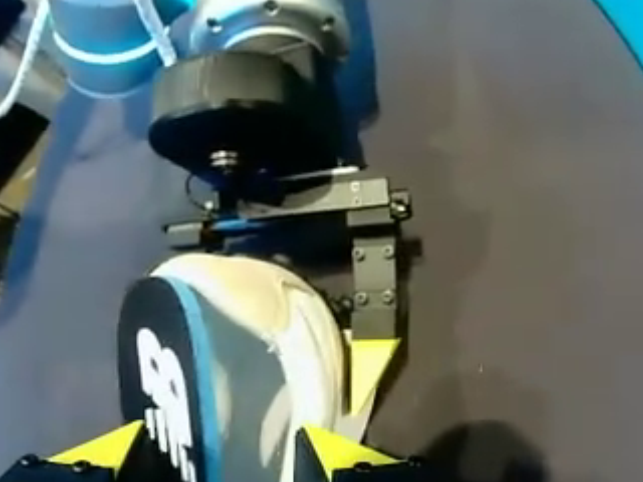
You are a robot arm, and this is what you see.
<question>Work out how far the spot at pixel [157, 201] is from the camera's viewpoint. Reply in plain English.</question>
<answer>Estimated at 329 mm.</answer>
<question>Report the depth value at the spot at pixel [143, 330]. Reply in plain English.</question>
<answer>Estimated at 121 mm.</answer>
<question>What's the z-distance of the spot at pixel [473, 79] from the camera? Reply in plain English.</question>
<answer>It's 274 mm away.</answer>
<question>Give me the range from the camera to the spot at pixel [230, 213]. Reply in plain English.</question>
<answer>Depth: 216 mm.</answer>
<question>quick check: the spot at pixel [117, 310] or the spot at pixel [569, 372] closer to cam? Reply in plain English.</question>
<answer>Looks like the spot at pixel [569, 372].</answer>
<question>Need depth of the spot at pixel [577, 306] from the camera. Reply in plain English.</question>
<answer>It's about 195 mm away.</answer>
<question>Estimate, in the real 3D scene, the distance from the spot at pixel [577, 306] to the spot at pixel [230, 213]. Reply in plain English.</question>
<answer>It comes to 193 mm.</answer>
